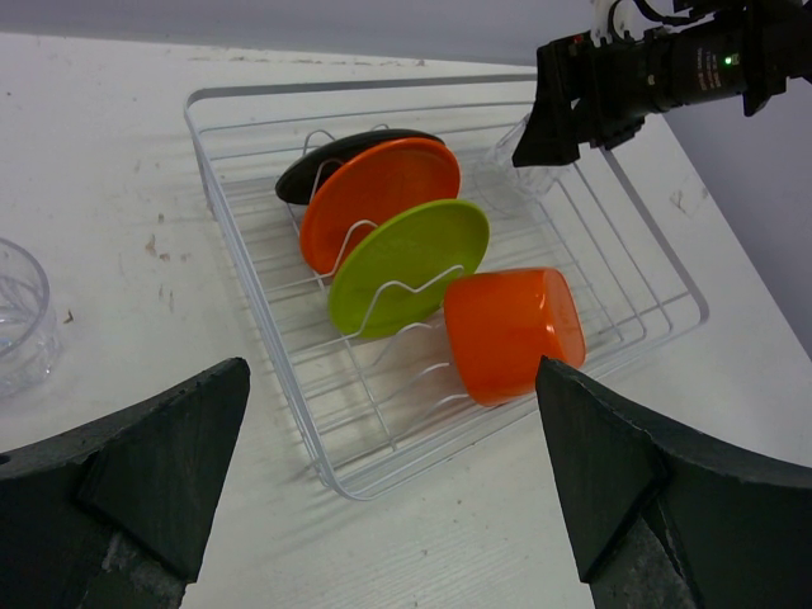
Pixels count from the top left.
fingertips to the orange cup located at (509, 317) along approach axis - 15.5 cm
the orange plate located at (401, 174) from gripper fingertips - 27.6 cm
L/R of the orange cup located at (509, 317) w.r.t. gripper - Right
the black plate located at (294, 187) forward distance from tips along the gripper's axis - 26.6 cm
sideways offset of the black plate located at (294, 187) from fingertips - Left 8.8 cm
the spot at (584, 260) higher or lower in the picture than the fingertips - Higher
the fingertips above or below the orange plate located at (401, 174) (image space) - Below
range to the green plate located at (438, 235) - 38.3 cm
